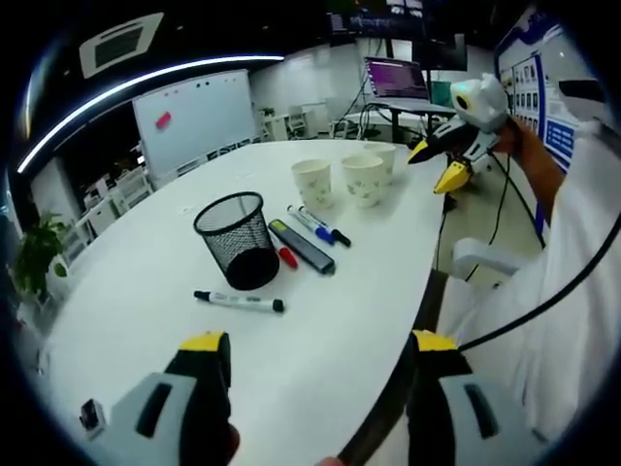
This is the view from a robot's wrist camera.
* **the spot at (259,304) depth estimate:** 21.4 centimeters
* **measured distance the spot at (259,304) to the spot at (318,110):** 495.3 centimeters
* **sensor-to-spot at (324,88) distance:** 382.1 centimeters
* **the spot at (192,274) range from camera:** 28.7 centimeters
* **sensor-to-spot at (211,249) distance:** 20.8 centimeters
